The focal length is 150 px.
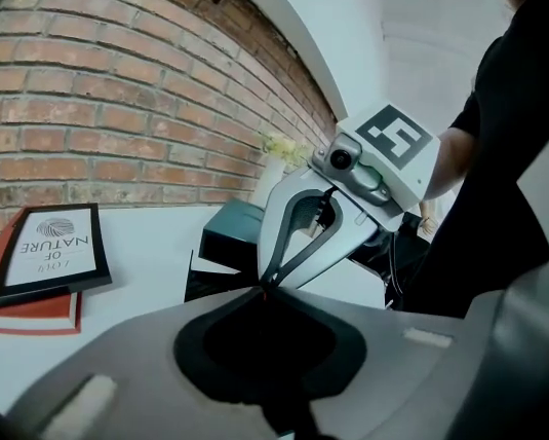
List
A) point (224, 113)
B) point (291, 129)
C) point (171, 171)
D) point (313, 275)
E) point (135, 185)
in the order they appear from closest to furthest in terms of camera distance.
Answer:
1. point (313, 275)
2. point (135, 185)
3. point (171, 171)
4. point (224, 113)
5. point (291, 129)

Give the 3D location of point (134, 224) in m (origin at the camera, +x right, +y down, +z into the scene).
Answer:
(-0.314, 0.014, 0.272)

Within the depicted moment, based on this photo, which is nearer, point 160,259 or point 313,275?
point 313,275

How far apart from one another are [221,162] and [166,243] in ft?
1.075

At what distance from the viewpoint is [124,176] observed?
27.1 cm

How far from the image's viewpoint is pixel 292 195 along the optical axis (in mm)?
139

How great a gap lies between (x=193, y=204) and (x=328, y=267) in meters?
0.487

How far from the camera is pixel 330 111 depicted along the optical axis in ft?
3.051

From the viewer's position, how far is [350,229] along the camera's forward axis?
123 mm

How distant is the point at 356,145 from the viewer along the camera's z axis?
115mm

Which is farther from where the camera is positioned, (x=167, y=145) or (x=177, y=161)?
(x=177, y=161)

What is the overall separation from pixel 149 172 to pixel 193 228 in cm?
19.4

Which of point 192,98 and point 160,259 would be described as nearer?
point 160,259

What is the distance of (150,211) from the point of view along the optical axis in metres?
0.345

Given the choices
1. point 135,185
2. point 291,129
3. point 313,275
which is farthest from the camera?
point 291,129

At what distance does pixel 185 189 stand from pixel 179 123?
0.196 meters

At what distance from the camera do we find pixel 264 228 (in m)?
0.130

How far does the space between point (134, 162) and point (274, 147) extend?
1.378 feet

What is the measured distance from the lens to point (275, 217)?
13.3 centimetres

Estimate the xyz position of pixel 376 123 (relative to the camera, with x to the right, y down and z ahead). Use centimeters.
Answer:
(9.1, -8.3, 11.1)

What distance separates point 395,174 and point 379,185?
0.75 inches

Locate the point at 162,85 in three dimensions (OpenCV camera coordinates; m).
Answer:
(-0.259, -0.319, 0.237)

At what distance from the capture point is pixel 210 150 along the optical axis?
436mm
